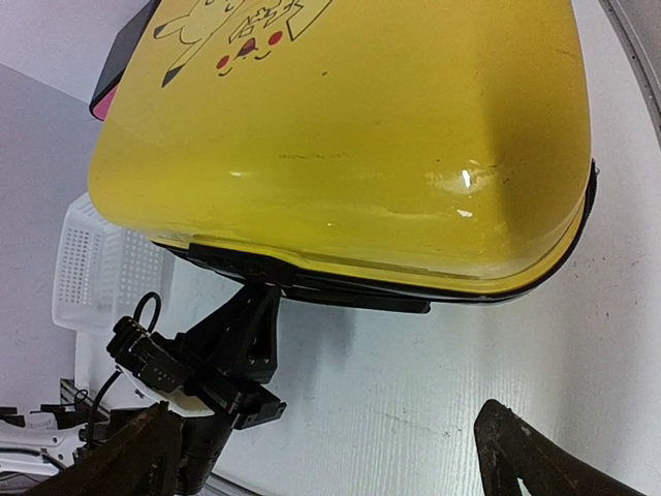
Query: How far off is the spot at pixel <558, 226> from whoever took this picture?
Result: Estimated at 108 millimeters.
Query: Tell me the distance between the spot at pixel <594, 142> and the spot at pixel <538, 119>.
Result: roughly 256 millimeters
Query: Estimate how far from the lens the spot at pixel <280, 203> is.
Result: About 150 millimeters.
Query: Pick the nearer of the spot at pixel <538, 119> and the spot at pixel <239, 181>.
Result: It looks like the spot at pixel <538, 119> is nearer.
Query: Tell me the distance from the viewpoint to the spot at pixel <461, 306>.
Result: 306 millimeters.
